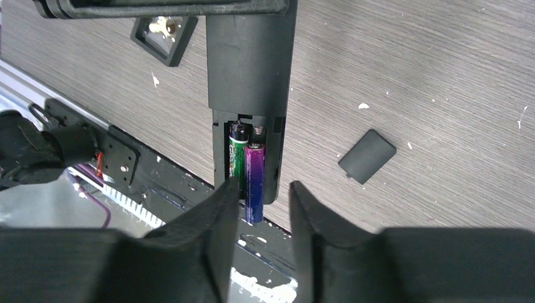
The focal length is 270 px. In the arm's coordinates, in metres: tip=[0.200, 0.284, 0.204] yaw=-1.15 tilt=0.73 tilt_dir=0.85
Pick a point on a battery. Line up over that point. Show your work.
Battery: at (255, 151)
Where the gripper would land: (263, 183)
Gap right in the image: about 0.000 m
Gap up in the image: about 0.020 m
Image right, in the arm's axes = (cos(yaw), sin(yaw)) = (cos(-1.15), sin(-1.15)) = (0.408, -0.913)
Image up, in the arm's axes = (-sin(yaw), cos(yaw)) = (0.913, 0.408)
Move = gap right * image right + gap up * image up = 0.000 * (0.408, -0.913) + 0.020 * (0.913, 0.408) = (0.018, 0.008) m
New position = tip + move = (0.200, 0.284) + (0.018, 0.008) = (0.218, 0.292) m
Length of the move = sqrt(0.018^2 + 0.008^2) = 0.01970 m
Lined up before the move (within 0.02 m)? 0.01970 < 0.02, so yes
